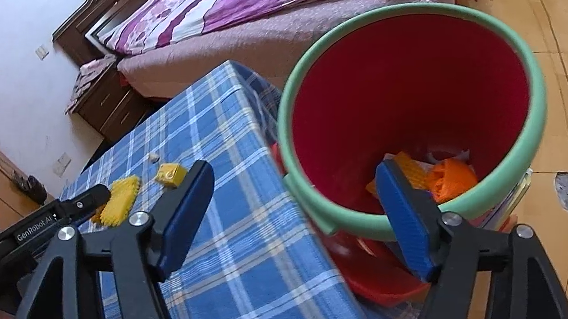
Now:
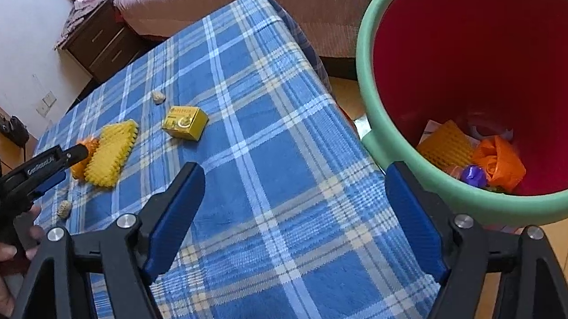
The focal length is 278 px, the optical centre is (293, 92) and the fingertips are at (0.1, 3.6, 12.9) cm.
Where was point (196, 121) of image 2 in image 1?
[177, 173]
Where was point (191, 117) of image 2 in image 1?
[174, 170]
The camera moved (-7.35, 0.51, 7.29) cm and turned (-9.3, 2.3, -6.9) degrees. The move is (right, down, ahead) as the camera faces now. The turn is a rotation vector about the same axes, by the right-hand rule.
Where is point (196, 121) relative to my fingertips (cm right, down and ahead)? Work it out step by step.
In image 1: (177, 173)
Lens distortion: too large to triangulate
Depth by eye: about 23.4 cm
Right of the camera: about -8.6 cm
Down from the camera: about 2.6 cm
Offset = (right, down, depth) - fingertips = (-8.6, 2.6, 23.4) - (0.1, 3.6, 12.9) = (-8.7, -1.0, 10.5) cm
Would the fingertips close on that exact spot? no
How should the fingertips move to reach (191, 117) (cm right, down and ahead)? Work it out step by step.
In image 1: (174, 170)
Lens distortion: too large to triangulate
Depth by eye: about 23.3 cm
Right of the camera: about -9.0 cm
Down from the camera: about 2.2 cm
Offset = (right, down, depth) - fingertips = (-9.0, 2.2, 23.3) - (0.1, 3.6, 12.9) = (-9.1, -1.4, 10.4) cm
Would the fingertips close on that exact spot? no
